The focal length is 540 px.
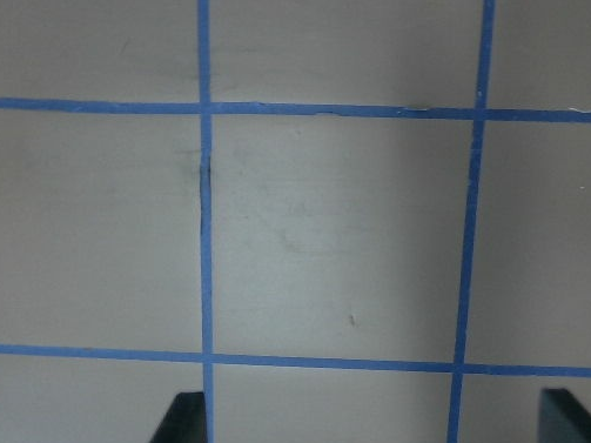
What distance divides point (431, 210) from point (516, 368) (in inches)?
6.84

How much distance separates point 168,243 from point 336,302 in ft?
0.543

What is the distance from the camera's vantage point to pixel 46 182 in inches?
20.13

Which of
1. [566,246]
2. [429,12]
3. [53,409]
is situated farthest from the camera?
[53,409]

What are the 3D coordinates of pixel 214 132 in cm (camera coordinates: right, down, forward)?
(-7.2, -8.0, 48.6)

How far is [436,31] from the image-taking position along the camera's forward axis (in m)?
0.450

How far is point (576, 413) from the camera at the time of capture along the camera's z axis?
4.97 inches

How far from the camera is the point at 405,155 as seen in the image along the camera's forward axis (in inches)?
18.69

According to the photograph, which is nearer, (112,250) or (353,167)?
(353,167)

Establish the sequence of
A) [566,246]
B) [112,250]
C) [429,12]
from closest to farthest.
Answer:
[429,12] → [566,246] → [112,250]

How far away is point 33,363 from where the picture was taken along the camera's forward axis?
0.553 m

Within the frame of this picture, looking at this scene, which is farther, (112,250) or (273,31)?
(112,250)

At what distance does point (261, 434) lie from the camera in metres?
0.547

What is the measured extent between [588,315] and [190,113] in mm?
406

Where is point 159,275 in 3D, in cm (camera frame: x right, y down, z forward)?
(-12.7, 5.0, 52.0)

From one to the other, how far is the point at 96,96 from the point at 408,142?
27.8 cm

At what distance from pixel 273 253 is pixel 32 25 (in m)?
0.290

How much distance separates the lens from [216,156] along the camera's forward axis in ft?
1.611

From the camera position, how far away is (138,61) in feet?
1.574

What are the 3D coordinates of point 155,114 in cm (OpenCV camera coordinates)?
(-12.4, -9.5, 48.8)

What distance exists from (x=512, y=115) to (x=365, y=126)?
127 mm

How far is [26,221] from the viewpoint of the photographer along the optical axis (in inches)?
20.53
